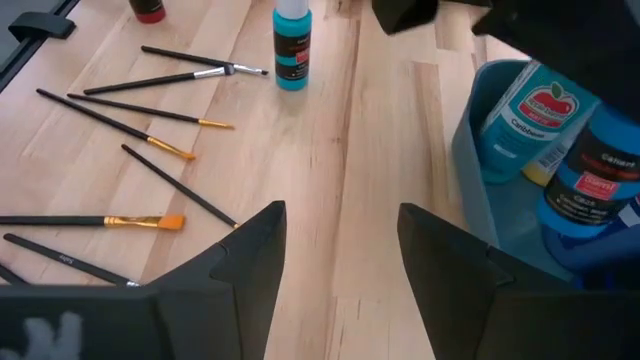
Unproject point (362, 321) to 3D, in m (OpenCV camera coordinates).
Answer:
(0.032, 0.099, 0.228)

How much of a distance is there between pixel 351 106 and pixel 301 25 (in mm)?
91

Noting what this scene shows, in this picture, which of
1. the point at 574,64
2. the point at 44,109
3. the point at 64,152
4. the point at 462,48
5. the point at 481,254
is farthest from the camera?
the point at 462,48

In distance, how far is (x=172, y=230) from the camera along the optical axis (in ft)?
0.823

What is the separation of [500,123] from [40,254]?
35.5 cm

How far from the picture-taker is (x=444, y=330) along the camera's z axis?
0.249ft

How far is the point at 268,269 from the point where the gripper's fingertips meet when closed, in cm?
3.5

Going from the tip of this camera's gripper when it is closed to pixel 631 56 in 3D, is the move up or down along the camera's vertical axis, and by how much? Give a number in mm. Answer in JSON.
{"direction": "up", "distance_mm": 63}

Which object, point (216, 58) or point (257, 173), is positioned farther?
point (216, 58)

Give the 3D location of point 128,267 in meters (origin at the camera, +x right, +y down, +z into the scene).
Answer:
(-0.138, 0.063, 0.235)

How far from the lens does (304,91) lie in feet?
1.091

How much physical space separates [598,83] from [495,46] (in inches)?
12.20

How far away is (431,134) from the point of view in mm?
315

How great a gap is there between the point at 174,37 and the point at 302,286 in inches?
12.07

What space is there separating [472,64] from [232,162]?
11.50 inches

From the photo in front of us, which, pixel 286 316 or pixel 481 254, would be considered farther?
pixel 286 316

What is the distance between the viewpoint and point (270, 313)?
88 millimetres

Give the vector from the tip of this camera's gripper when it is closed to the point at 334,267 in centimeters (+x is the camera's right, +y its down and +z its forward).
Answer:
(0.2, 4.7, 13.6)

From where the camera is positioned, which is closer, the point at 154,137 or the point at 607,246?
the point at 607,246

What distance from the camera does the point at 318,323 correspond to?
22.5cm

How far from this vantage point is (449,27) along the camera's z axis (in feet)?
1.317

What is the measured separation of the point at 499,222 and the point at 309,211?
0.160 meters

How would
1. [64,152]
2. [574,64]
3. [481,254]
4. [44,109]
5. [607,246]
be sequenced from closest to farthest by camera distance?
[481,254], [574,64], [607,246], [64,152], [44,109]

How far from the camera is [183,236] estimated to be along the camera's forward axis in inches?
9.82

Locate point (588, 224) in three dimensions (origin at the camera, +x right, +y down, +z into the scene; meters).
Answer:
(0.141, 0.022, 0.166)

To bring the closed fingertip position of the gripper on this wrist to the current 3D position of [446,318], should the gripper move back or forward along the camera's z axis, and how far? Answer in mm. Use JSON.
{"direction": "back", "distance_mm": 35}

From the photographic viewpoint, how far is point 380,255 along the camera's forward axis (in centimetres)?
25.2
